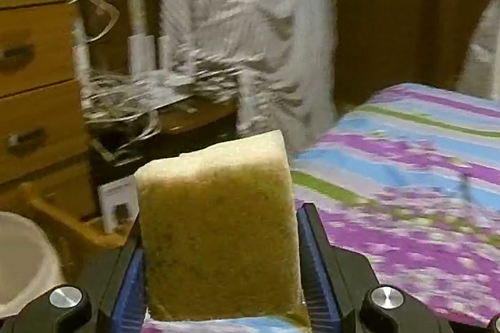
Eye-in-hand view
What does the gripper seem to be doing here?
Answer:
Holding up a sponge-like block
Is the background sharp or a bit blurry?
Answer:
A bit blurry
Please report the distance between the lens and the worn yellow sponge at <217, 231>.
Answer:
10.0 centimetres from the camera.
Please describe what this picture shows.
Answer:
A gripper holds a yellowish, sponge-like block in a bedroom with a colorful bedspread, wooden drawers and a tangle of cables in the background.
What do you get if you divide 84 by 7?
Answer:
Dividing 84 by 7 gives 12.
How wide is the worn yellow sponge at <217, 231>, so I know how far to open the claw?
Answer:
3.8 centimetres
